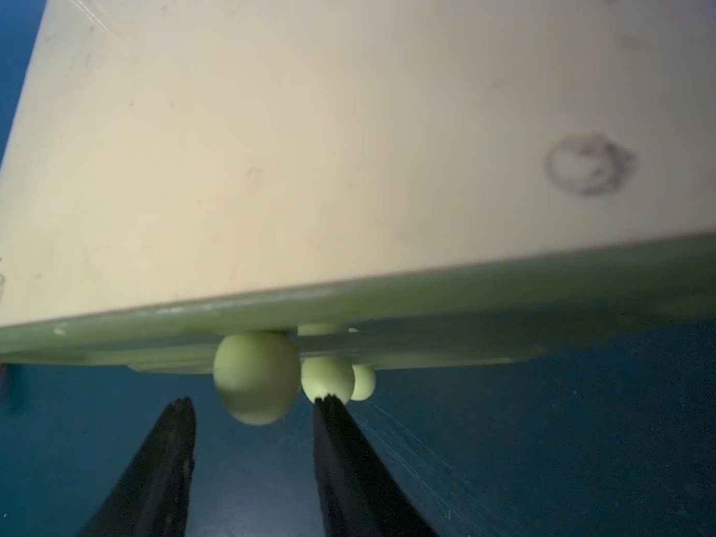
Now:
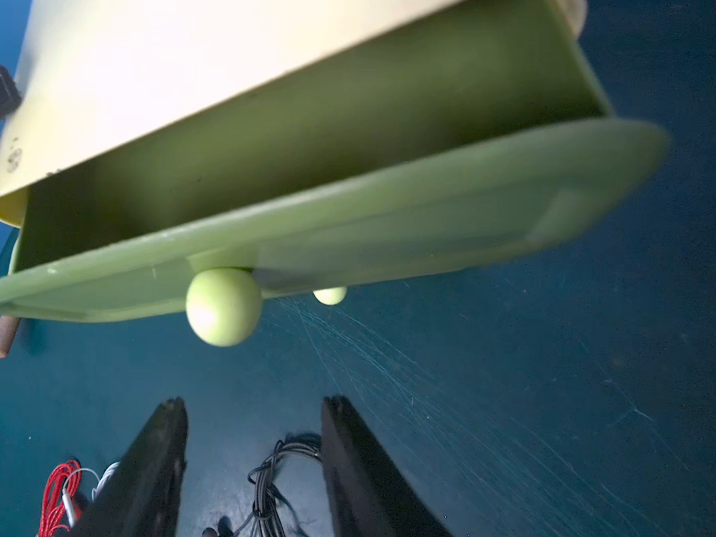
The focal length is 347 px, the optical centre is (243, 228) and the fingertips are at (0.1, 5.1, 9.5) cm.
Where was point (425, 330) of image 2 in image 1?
[461, 428]
